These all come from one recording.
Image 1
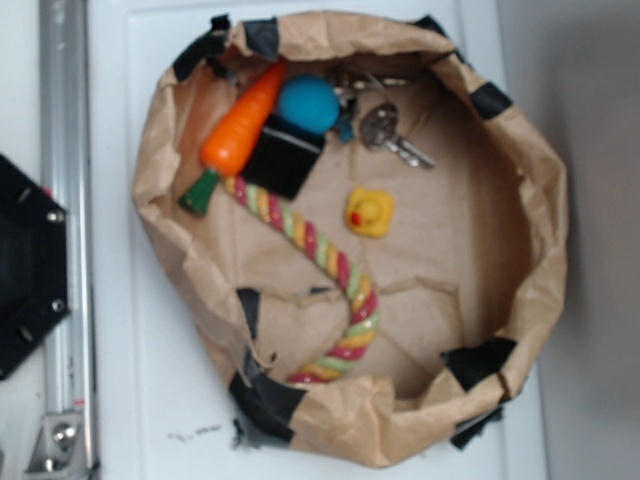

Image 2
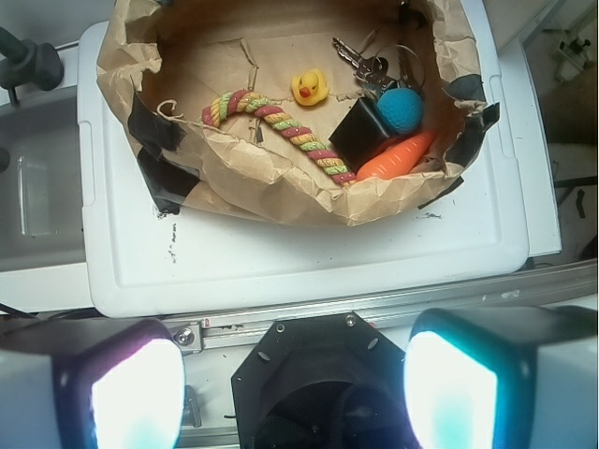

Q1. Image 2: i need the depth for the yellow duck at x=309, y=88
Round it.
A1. 26 cm

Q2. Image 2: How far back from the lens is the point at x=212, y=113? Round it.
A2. 27 cm

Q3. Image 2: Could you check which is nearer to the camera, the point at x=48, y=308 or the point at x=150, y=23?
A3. the point at x=150, y=23

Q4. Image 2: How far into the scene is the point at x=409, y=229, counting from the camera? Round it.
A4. 28 cm

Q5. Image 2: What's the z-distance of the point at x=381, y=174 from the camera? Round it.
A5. 25 cm

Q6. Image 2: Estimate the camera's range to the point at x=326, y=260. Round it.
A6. 28 cm

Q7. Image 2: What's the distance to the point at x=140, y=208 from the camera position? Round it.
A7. 28 cm

